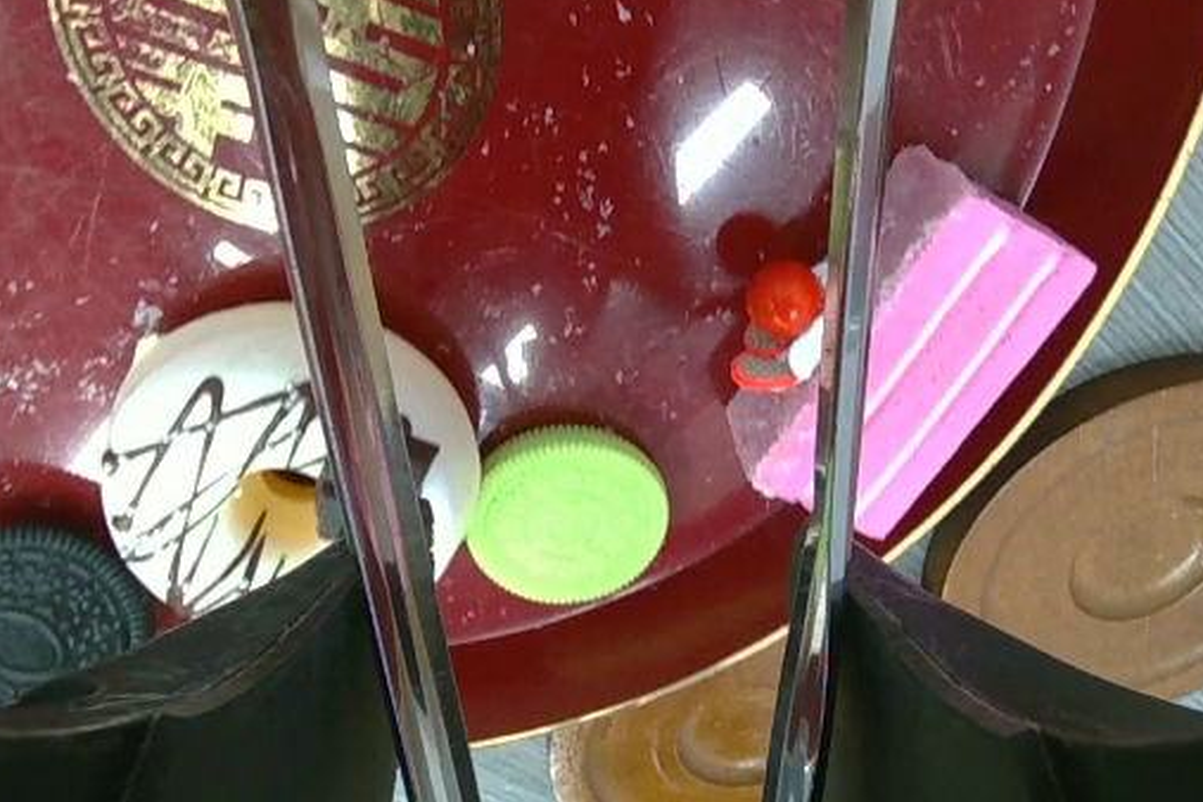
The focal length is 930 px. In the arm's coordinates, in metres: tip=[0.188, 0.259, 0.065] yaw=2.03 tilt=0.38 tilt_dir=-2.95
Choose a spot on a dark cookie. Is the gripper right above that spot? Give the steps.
Dark cookie: pixel (8, 615)
Spot straight below the gripper: (585, 397)
Gap right in the image ≈ -0.113 m
Gap up in the image ≈ -0.030 m
Image right, in the arm's axes = (cos(yaw), sin(yaw)) = (cos(2.03), sin(2.03)) = (-0.443, 0.896)
Image up, in the arm's axes = (-sin(yaw), cos(yaw)) = (-0.896, -0.443)
Move = gap right · image right + gap up · image up = -0.113 · (-0.443, 0.896) + (-0.030) · (-0.896, -0.443) = (0.077, -0.088) m
New position = tip + move = (0.188, 0.259) + (0.077, -0.088) = (0.265, 0.171) m
Length of the move = √(0.077² + (-0.088)²) = 0.117 m
Lined up (within 0.02 m)? 0.117 ≥ 0.02, so no
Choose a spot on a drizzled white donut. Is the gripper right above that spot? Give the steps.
Drizzled white donut: pixel (217, 461)
Spot straight below the gripper: (585, 397)
Gap right in the image ≈ -0.064 m
Gap up in the image ≈ 0.008 m, ignoring height (the point only appears below the landing spot because of the viewpoint)
Image right, in the arm's axes = (cos(yaw), sin(yaw)) = (cos(2.03), sin(2.03)) = (-0.443, 0.896)
Image up, in the arm's axes = (-sin(yaw), cos(yaw)) = (-0.896, -0.443)
Move = gap right · image right + gap up · image up = -0.064 · (-0.443, 0.896) + 0.008 · (-0.896, -0.443) = (0.021, -0.061) m
New position = tip + move = (0.188, 0.259) + (0.021, -0.061) = (0.209, 0.198) m
Length of the move = √(0.021² + (-0.061)²) = 0.065 m
Lined up (within 0.02 m)? 0.065 ≥ 0.02, so no
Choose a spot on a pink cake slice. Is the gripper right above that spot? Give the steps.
Pink cake slice: pixel (955, 331)
Spot straight below the gripper: (585, 397)
Gap right in the image ≈ 0.063 m
Gap up in the image ≈ 0.024 m
Image right, in the arm's axes = (cos(yaw), sin(yaw)) = (cos(2.03), sin(2.03)) = (-0.443, 0.896)
Image up, in the arm's axes = (-sin(yaw), cos(yaw)) = (-0.896, -0.443)
Move = gap right · image right + gap up · image up = 0.063 · (-0.443, 0.896) + 0.024 · (-0.896, -0.443) = (-0.049, 0.046) m
New position = tip + move = (0.188, 0.259) + (-0.049, 0.046) = (0.139, 0.305) m
Length of the move = √((-0.049)² + 0.046²) = 0.067 m
Lined up (within 0.02 m)? 0.067 ≥ 0.02, so no
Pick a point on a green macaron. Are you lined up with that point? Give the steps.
Green macaron: pixel (568, 513)
Spot straight below the gripper: (585, 397)
Gap right in the image ≈ -0.005 m
Gap up in the image ≈ -0.023 m
Image right, in the arm's axes = (cos(yaw), sin(yaw)) = (cos(2.03), sin(2.03)) = (-0.443, 0.896)
Image up, in the arm's axes = (-sin(yaw), cos(yaw)) = (-0.896, -0.443)
Move = gap right · image right + gap up · image up = -0.005 · (-0.443, 0.896) + (-0.023) · (-0.896, -0.443) = (0.023, 0.006) m
New position = tip + move = (0.188, 0.259) + (0.023, 0.006) = (0.211, 0.265) m
Length of the move = √(0.023² + 0.006²) = 0.024 m
Lined up (within 0.02 m)? 0.024 ≥ 0.02, so no
